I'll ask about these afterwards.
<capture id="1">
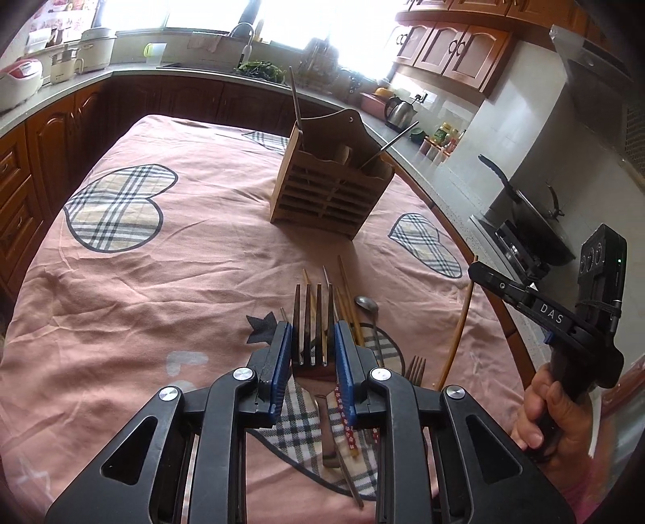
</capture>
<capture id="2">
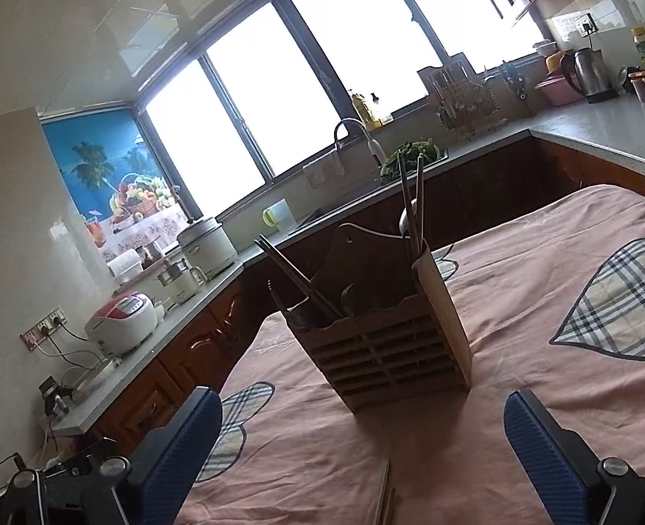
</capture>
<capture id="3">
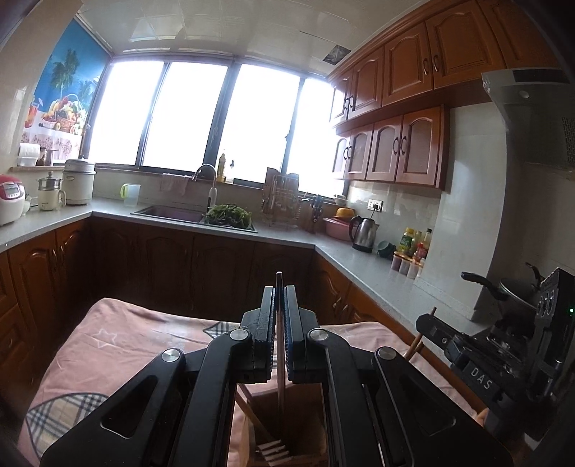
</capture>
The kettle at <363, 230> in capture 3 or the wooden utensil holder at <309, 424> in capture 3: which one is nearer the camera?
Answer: The closer one is the wooden utensil holder.
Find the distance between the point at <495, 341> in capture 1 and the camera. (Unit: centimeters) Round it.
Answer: I'd estimate 37 cm.
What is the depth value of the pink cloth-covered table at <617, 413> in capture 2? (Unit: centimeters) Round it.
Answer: The camera is 18 cm from the pink cloth-covered table at <617, 413> in capture 2.
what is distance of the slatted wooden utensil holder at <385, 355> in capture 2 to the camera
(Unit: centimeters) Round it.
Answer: It's about 33 cm away.
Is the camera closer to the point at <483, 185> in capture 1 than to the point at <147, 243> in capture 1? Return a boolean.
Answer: false
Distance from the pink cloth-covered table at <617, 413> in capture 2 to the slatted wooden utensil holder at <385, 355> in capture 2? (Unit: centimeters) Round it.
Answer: I get 22 cm.
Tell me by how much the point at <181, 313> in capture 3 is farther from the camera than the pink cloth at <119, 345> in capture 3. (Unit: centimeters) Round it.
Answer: Close to 96 cm.
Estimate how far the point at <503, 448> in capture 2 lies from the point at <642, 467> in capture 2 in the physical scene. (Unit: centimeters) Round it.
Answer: Straight line: 12 cm.
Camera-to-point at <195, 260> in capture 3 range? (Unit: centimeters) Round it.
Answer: The point at <195, 260> in capture 3 sits about 121 cm away.
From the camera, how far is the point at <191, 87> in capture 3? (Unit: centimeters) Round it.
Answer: The camera is 160 cm from the point at <191, 87> in capture 3.
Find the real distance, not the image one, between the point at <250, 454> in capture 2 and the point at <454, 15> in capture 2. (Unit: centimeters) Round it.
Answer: Best guess: 224 cm.
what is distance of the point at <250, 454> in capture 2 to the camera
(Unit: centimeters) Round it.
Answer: Depth: 40 cm.
